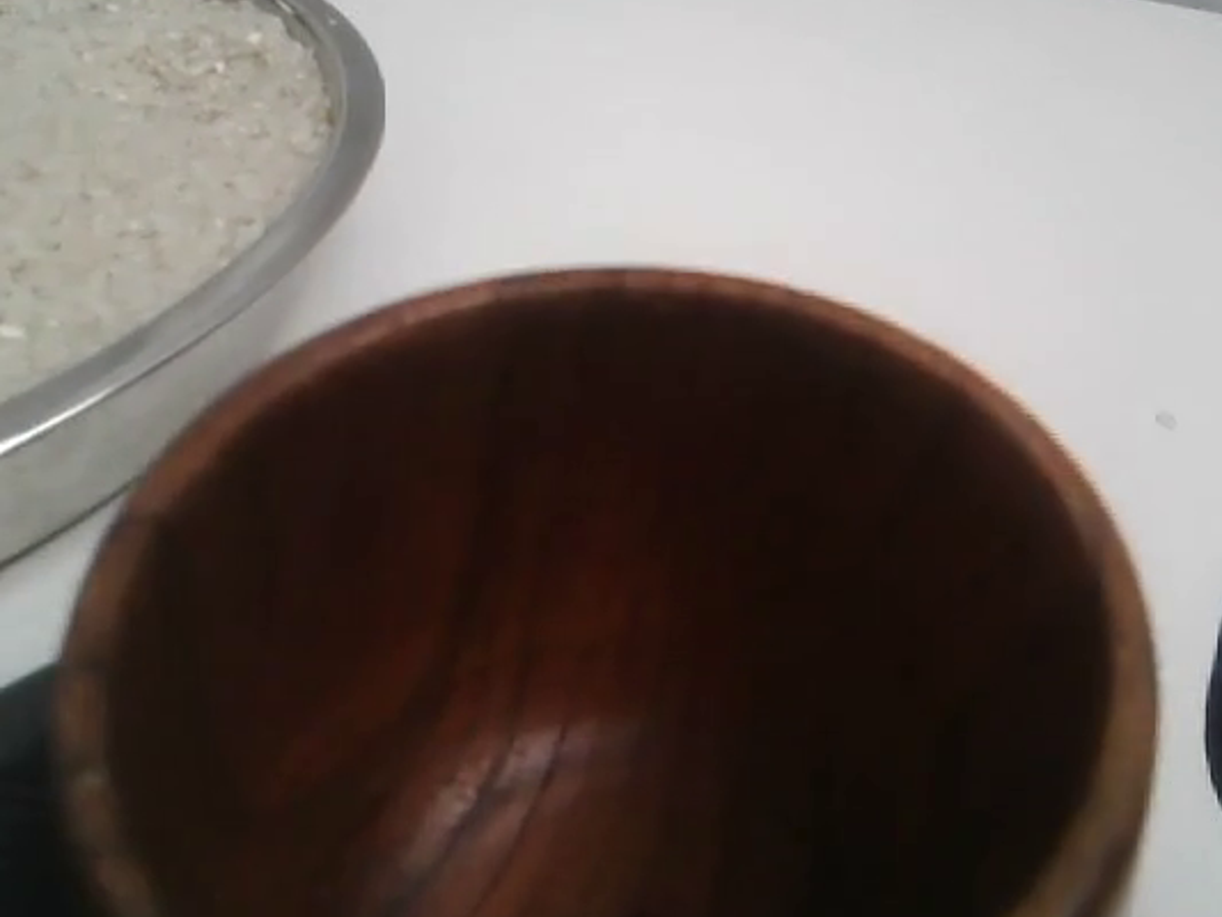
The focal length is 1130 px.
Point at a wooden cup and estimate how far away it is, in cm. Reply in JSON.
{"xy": [588, 631], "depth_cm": 11.9}
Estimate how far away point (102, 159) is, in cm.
20.3
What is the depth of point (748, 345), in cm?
9.8
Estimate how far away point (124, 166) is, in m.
0.201
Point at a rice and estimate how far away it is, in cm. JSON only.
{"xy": [166, 108], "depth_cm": 22.0}
